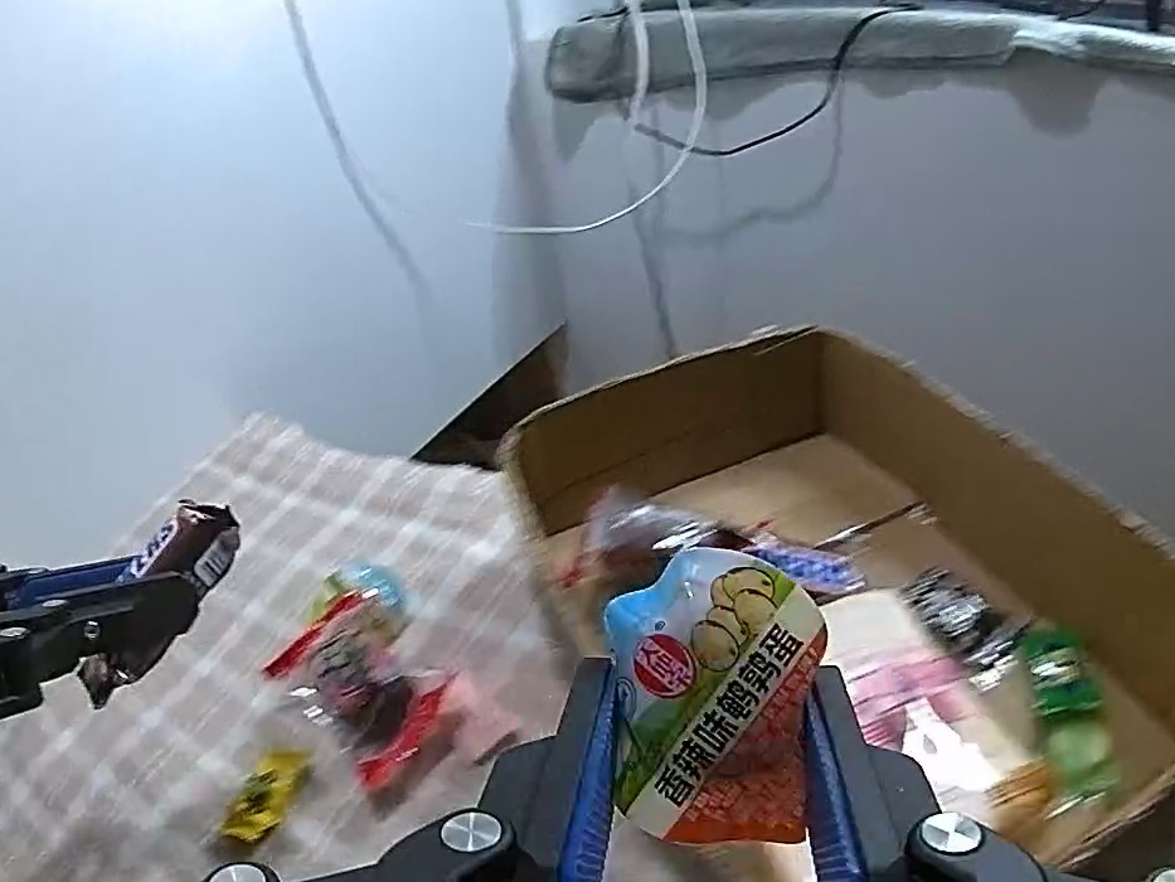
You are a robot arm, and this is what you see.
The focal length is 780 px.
Query: does moving the cardboard box at x=810, y=435 to the quail-egg snack pouch mean bringing it closer to the camera or farther from the camera?
(A) closer
(B) farther
Result: (A)
Query: Starting at the cardboard box at x=810, y=435 in the picture, would you move down or up to reach the quail-egg snack pouch?
(A) down
(B) up
Result: (A)
Query: Is the quail-egg snack pouch less than 41 mm wide from edge to edge?
(A) Yes
(B) No
Result: (A)
Query: Tell me: right or left, which way does the cardboard box at x=810, y=435 have to move to be centred across the width of the photo?
(A) right
(B) left
Result: (B)
